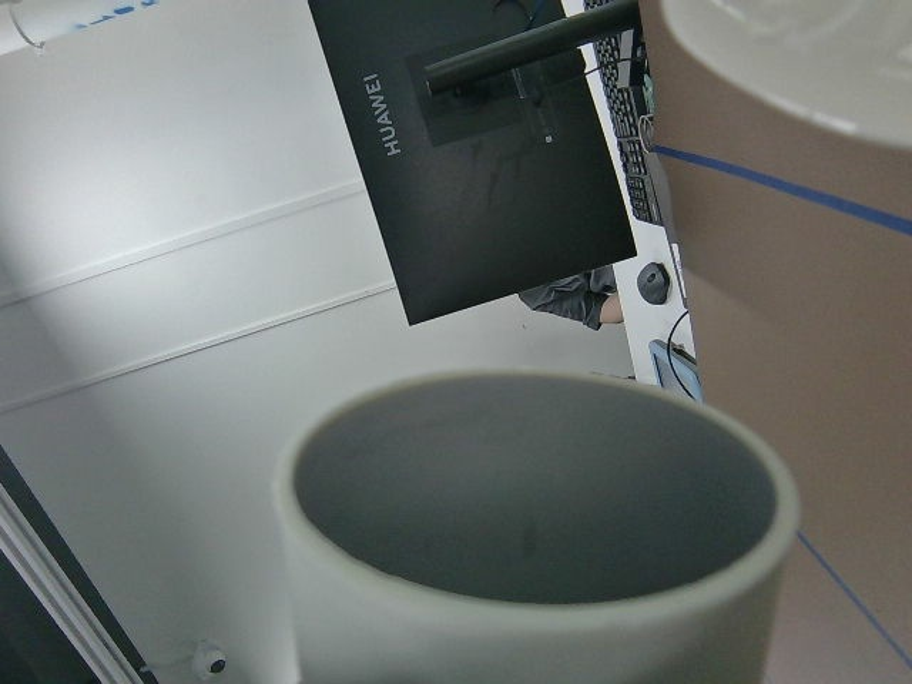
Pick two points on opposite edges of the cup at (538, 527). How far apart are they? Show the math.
True size ≈ 8.3 cm
Edges: (281, 527), (795, 527)
Size in the image = 795 - 281 = 514 px
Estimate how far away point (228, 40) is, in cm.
240.3
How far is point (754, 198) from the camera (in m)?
0.586
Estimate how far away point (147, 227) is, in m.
2.596
